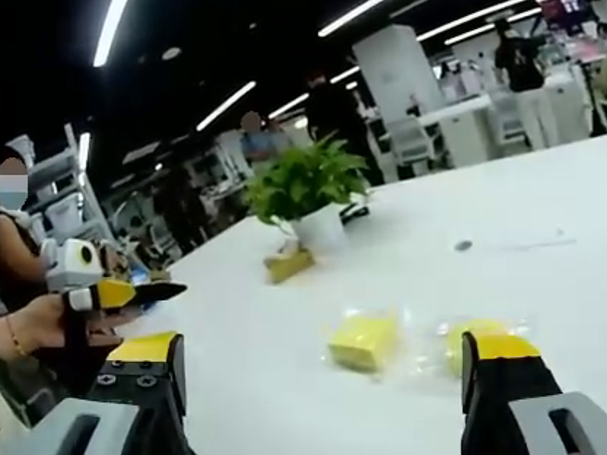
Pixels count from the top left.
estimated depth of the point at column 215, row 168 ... 552.8 cm
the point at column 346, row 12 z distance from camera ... 341.1 cm
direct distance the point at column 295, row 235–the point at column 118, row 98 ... 371.3 cm
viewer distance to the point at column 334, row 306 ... 61.5 cm
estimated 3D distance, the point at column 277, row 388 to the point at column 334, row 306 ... 22.0 cm
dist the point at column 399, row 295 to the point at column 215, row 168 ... 544.3 cm
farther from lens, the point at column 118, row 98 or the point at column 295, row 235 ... The point at column 118, row 98
